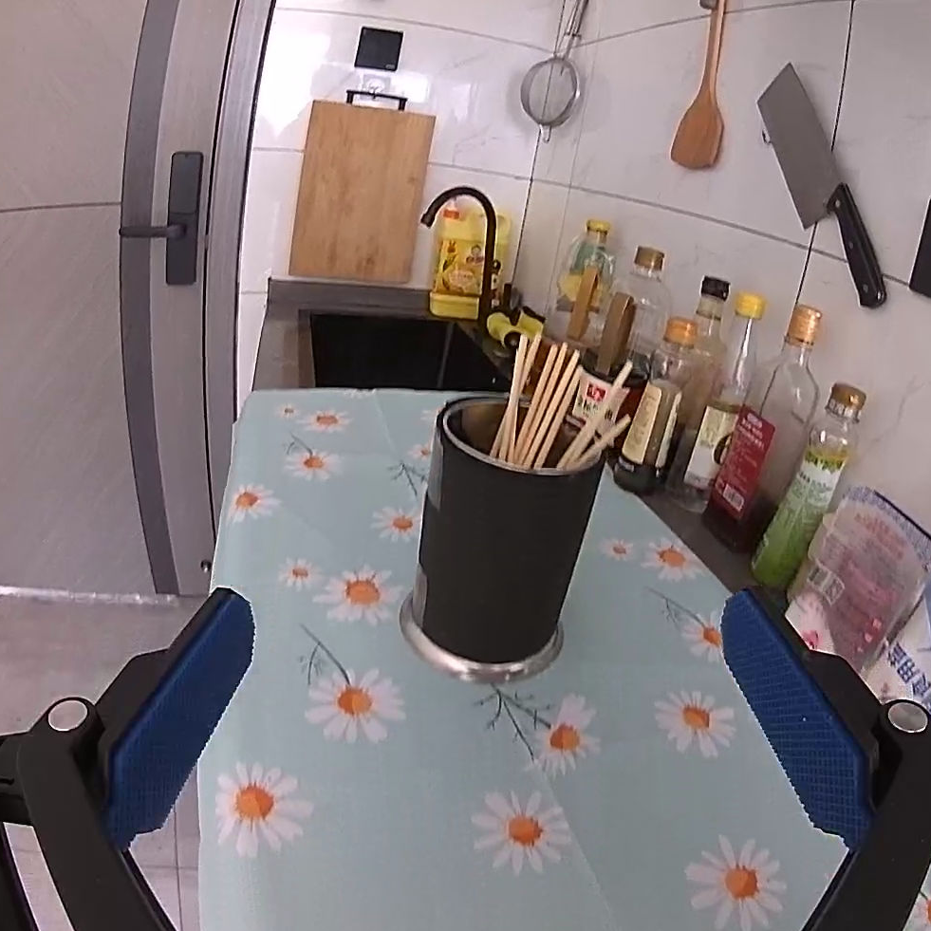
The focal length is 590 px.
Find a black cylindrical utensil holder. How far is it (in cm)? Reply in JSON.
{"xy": [501, 533], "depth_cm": 32.9}
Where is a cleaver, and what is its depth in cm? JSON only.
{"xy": [802, 148], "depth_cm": 50.8}
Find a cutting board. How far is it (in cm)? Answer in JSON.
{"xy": [364, 157], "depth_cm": 105.8}
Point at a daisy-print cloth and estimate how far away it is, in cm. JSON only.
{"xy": [591, 842], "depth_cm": 26.5}
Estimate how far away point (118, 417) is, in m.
1.155
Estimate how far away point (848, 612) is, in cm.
37.3
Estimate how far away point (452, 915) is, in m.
0.215
